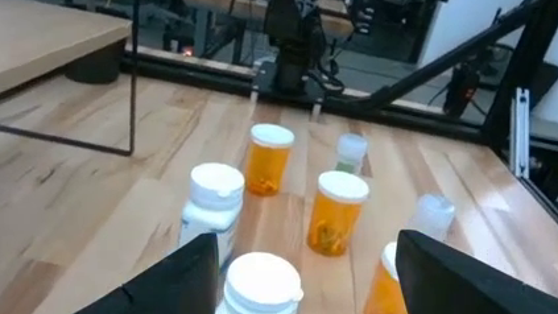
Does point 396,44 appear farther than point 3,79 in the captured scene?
Yes

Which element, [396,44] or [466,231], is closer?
[466,231]

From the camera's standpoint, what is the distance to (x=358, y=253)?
397 millimetres

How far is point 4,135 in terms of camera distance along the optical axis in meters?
0.469

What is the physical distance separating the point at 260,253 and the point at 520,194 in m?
0.501

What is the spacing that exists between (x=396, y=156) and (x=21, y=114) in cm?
51.0

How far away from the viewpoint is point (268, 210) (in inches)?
17.19

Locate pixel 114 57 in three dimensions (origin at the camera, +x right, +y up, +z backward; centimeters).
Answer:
(-26.4, 15.8, -68.1)

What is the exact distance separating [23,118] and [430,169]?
54.4 centimetres

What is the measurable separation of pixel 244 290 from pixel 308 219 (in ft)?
0.758

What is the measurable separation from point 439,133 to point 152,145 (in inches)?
19.84

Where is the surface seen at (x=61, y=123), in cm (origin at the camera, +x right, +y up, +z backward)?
(-27.0, 4.2, -52.3)

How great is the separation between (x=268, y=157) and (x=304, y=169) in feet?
0.347

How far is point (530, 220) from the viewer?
0.530 m

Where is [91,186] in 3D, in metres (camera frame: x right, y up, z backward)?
(-0.184, -0.029, -0.411)

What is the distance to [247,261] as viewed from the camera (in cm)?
22.8

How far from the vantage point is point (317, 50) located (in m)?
0.718

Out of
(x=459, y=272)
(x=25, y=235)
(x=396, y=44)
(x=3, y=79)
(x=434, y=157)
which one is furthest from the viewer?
(x=396, y=44)

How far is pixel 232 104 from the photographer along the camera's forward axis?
0.699m

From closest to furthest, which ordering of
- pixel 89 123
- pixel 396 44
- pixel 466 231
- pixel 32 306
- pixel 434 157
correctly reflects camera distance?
pixel 32 306
pixel 466 231
pixel 89 123
pixel 434 157
pixel 396 44

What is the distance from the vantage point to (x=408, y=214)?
48.5cm

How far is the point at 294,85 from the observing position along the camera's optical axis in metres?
0.746

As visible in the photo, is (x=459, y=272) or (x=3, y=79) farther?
(x=3, y=79)
